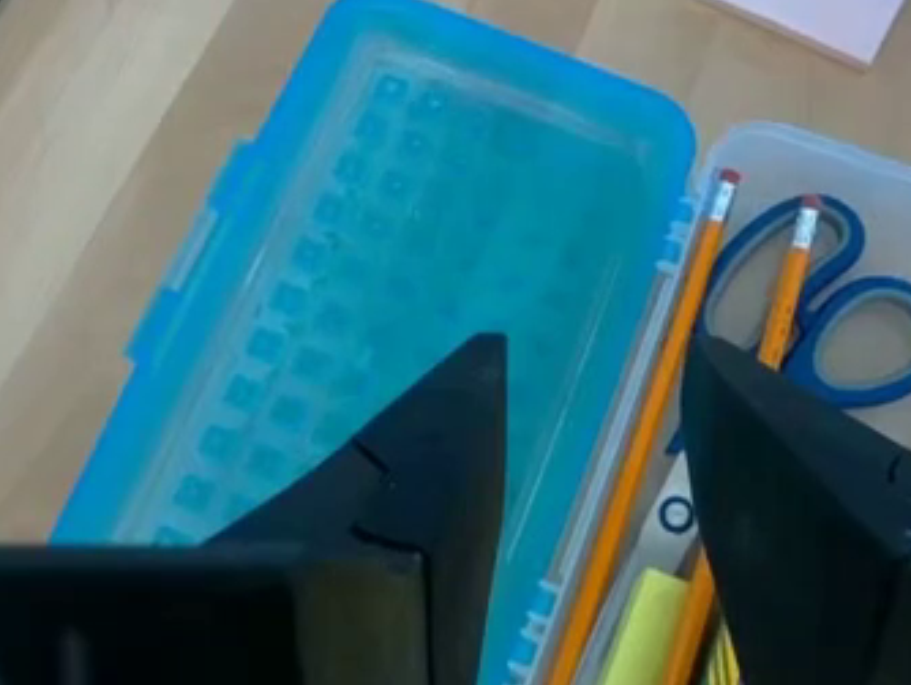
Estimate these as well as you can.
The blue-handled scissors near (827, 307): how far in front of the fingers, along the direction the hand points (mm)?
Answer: About 168 mm.
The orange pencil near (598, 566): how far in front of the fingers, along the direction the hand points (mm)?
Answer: About 121 mm.
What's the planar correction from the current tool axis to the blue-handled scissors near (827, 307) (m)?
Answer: 0.091 m right, 0.067 m down.
